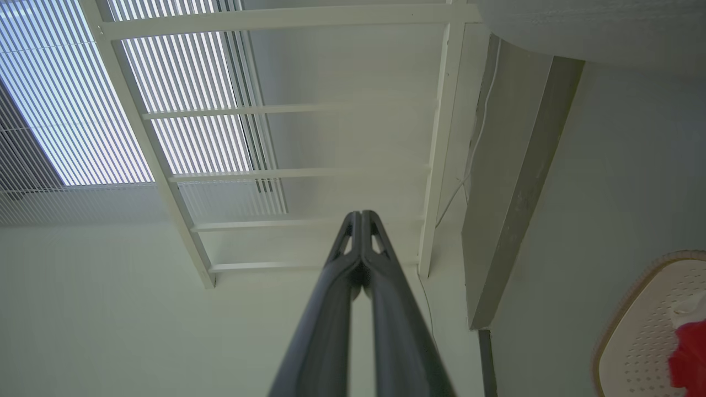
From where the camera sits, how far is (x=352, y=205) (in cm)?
108.9
